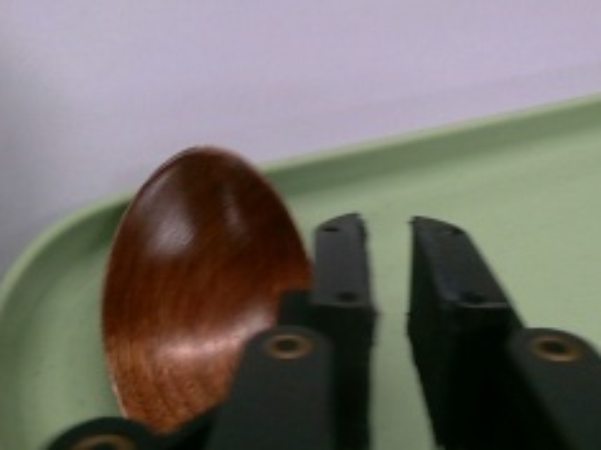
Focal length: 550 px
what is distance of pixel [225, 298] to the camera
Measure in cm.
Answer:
11.4 cm.
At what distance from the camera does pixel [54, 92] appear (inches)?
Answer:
6.0 in.
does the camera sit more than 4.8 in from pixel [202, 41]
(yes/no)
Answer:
Yes.
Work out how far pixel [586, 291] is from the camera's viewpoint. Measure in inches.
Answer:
5.5 in.
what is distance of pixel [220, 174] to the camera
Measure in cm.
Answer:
11.8 cm.
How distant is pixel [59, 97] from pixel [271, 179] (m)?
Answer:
0.065 m.
